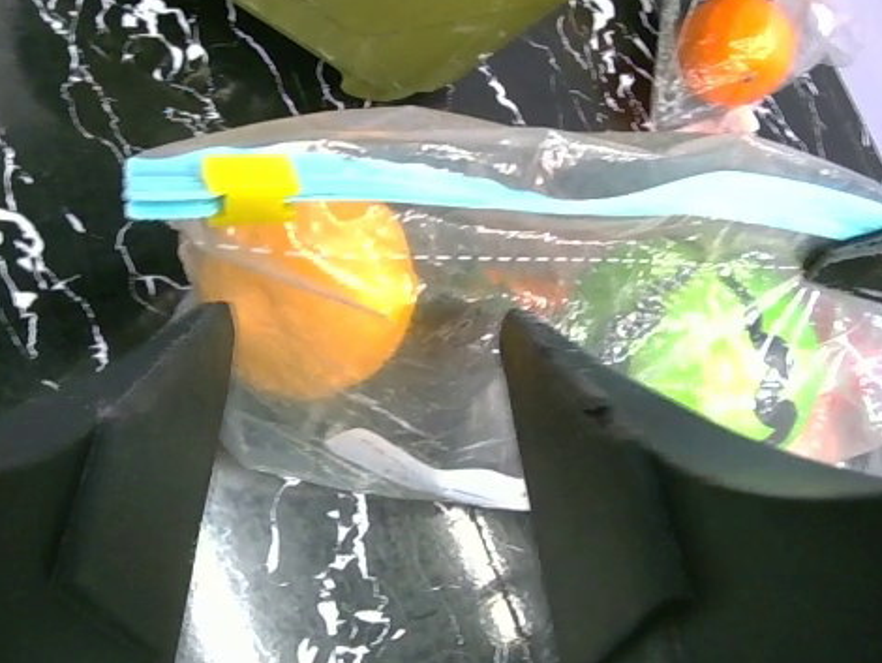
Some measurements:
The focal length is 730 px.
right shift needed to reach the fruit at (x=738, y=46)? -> yes
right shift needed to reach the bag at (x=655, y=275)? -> yes
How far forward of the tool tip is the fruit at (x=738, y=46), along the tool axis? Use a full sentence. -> The along-axis distance from the fingertips to the fruit at (x=738, y=46) works out to 32.5 centimeters.
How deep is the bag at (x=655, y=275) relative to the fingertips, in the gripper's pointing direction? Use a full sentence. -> The bag at (x=655, y=275) lies ahead of the gripper tips, along the gripper axis, by 3.8 centimeters.
